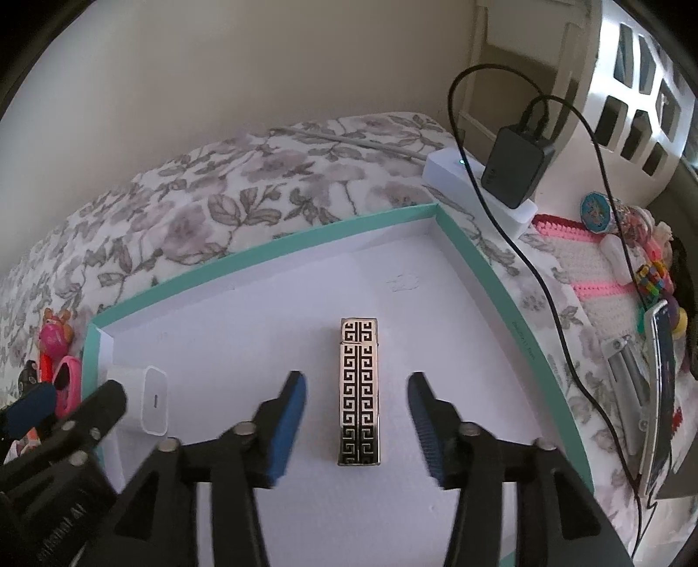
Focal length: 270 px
* **the lighter at (358, 392) est. width (centimetres):** 2
* **farther object (the lighter at (358, 392) | the white power strip at (452, 179)):** white power strip
* **the black adapter at (516, 167) depth value (centimetres):** 16
